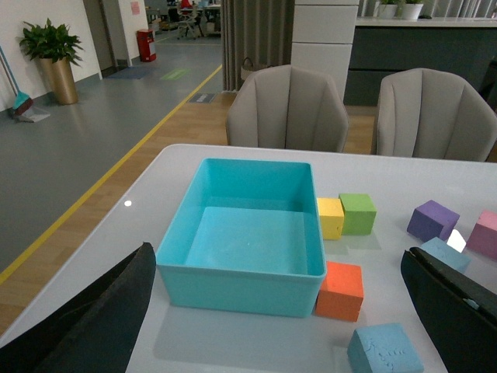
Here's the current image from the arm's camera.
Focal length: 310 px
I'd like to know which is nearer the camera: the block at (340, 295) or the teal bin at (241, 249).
The block.
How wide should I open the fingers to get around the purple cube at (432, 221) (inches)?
About 3.0 inches.
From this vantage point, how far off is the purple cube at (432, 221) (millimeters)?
About 573 millimeters.
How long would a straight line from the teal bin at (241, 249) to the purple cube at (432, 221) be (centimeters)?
About 36.0 centimeters.
